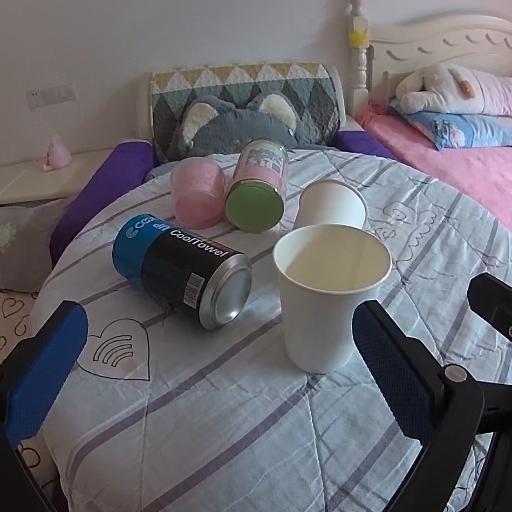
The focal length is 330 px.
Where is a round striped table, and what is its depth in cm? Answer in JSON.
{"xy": [225, 437], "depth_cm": 17.0}
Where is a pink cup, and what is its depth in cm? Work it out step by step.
Pixel: (196, 199)
Endpoints: (171, 194), (224, 192)
Span in the image = √((224 − 171)² + (194 − 192)²) = 53 px
Real span ≈ 5.8 cm
Depth = focal length × real span / span in the image = 330 × 5.8 / 53 = 36.1 cm
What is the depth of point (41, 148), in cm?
138.9
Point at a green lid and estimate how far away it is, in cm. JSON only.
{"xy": [258, 191], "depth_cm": 34.3}
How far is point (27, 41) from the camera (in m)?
1.15
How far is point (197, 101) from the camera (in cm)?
106.4
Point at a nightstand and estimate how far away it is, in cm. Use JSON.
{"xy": [9, 186], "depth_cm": 120.4}
